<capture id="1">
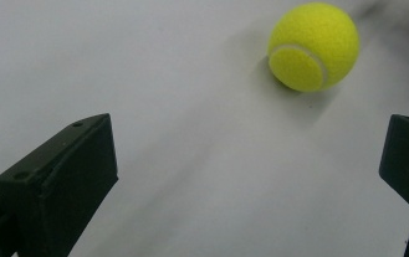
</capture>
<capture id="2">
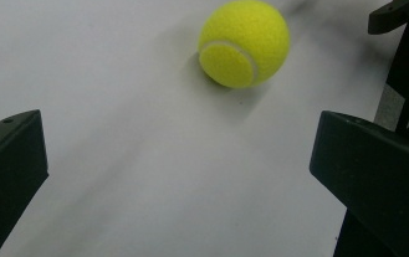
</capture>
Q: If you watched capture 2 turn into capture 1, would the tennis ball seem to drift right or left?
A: right
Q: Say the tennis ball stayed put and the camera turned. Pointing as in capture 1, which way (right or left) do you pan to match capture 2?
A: right
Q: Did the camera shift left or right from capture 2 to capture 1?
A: left
